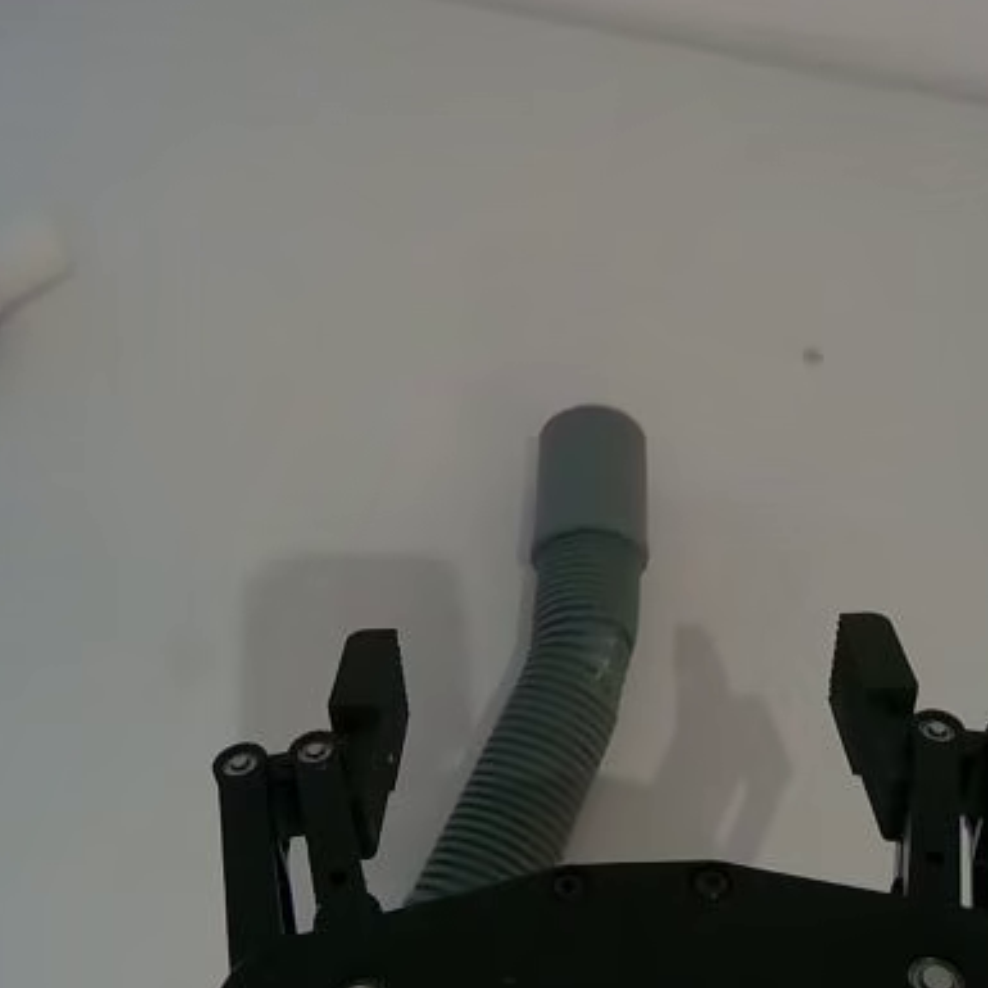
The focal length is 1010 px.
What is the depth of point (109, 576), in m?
0.257
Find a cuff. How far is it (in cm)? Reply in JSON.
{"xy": [596, 465], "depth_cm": 24.5}
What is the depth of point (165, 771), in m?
0.222
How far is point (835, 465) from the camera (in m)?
0.270
